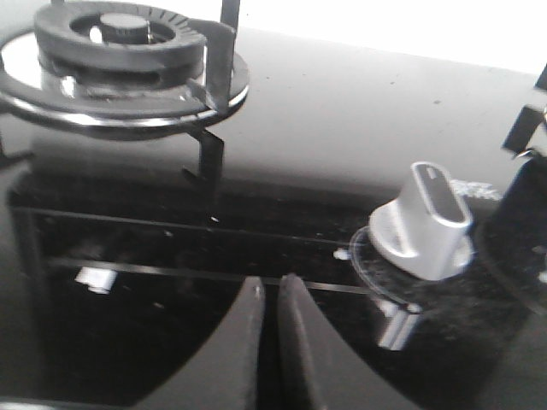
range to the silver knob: 6.5 in.
